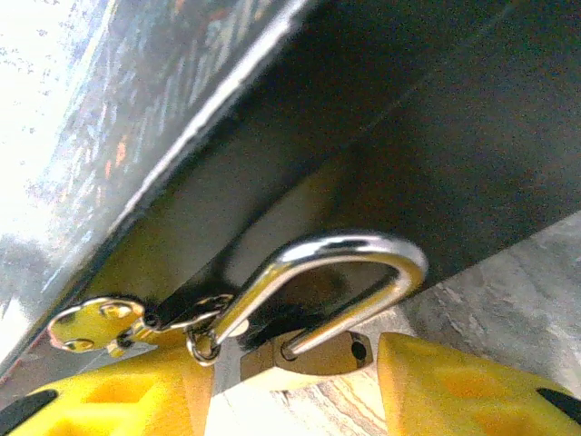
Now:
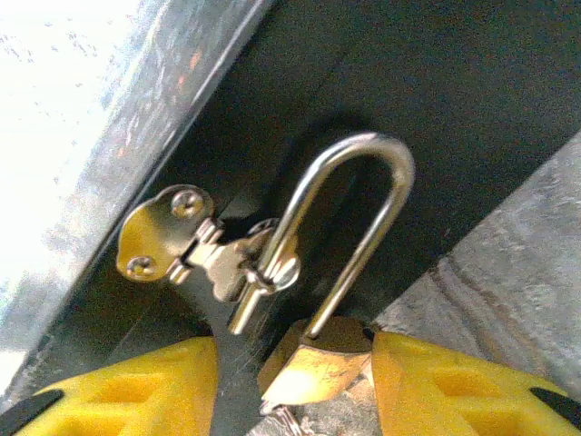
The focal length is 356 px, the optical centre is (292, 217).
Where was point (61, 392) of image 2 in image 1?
on the gripper
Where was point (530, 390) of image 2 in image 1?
on the gripper
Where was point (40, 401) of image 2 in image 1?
on the gripper
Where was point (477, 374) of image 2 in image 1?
on the gripper
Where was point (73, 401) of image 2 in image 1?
on the gripper
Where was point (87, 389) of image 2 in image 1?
on the gripper
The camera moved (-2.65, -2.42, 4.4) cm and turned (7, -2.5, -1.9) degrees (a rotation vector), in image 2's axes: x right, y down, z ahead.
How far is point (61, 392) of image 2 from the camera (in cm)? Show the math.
Match in image 1: it moves with the camera, so can't triangulate
Estimated depth ≈ 6.4 cm
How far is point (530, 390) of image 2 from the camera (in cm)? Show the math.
Match in image 1: it moves with the camera, so can't triangulate
Estimated depth ≈ 6.2 cm
